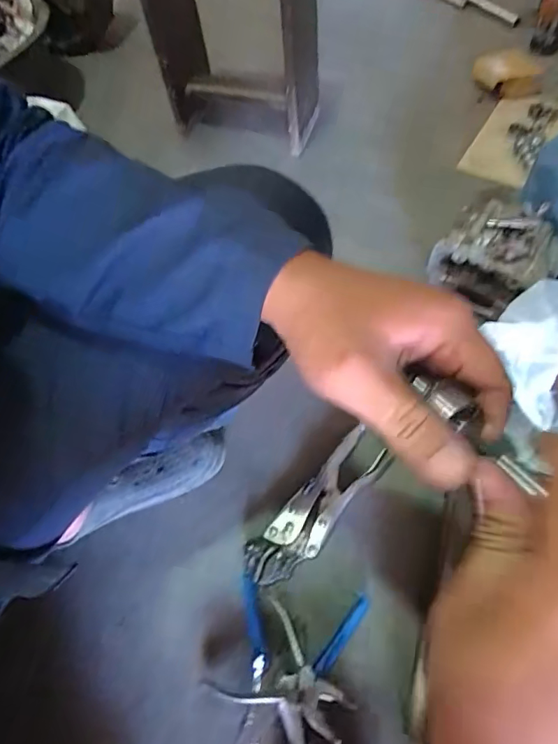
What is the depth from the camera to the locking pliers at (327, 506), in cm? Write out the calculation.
Edges: (382, 447), (255, 585)
Physical span across the line of sight ≈ 21.8 cm
Span in pixels = sqrt((382 - 255)^2 + (585 - 447)^2) = 188 px
Focal length ≈ 480 px
Depth = focal length * physical span / span in pixels = 480 * 21.8 / 188 = 55.7 cm
